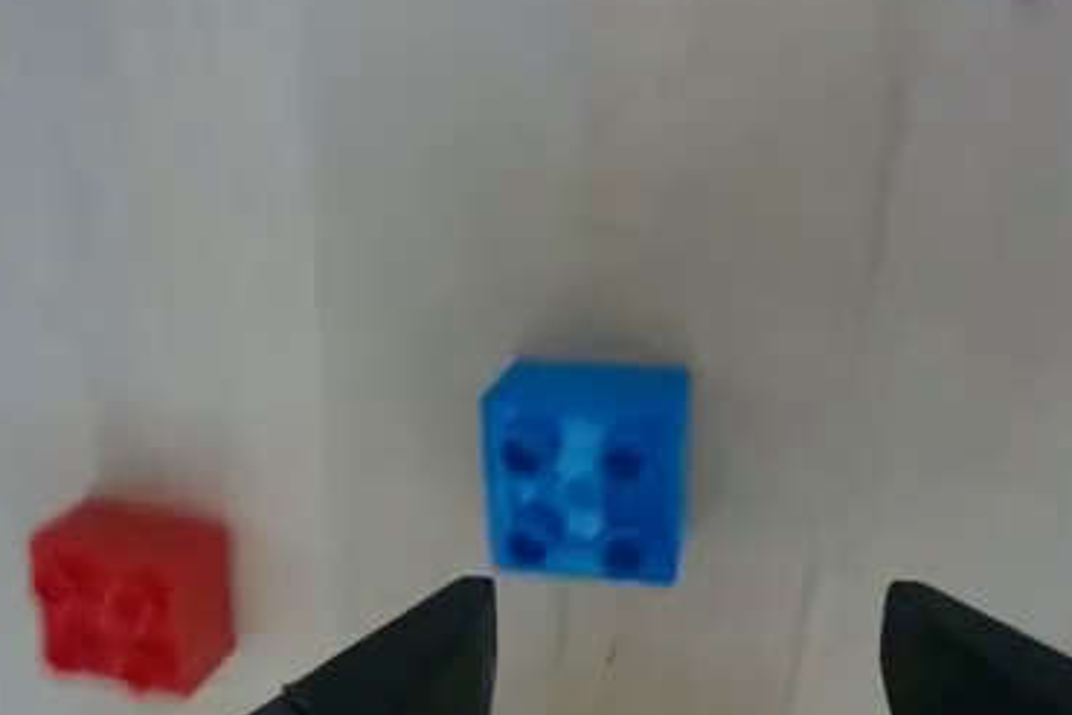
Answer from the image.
[request] Compare the blue block @ (582, 419) with the red square block @ (132, 559): which one is closer to the camera? Answer in a sentence.
[reply] The blue block is closest.
[request] Before I do anything, I need to know how wide the blue block @ (582, 419) is. Tell me briefly.
[reply] About 0.032 meters, judging by the image.
